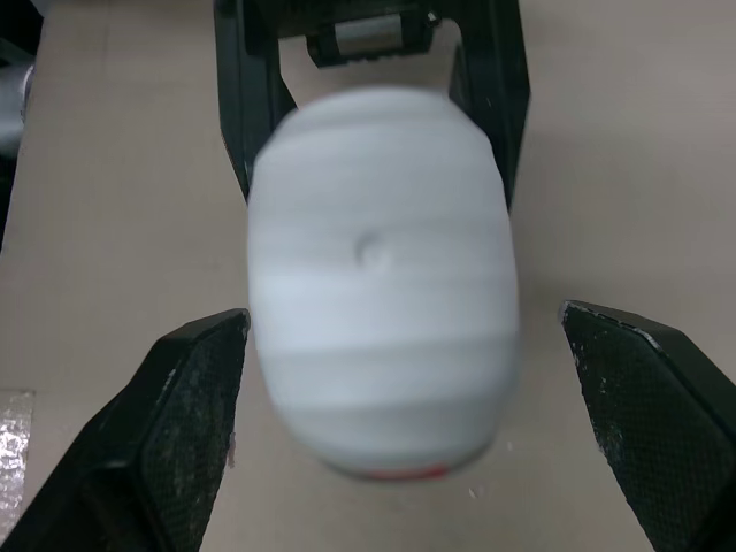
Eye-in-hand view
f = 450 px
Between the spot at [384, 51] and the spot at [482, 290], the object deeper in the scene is the spot at [384, 51].
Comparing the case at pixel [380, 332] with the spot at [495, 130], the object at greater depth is the spot at [495, 130].
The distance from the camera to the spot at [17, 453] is 17cm.
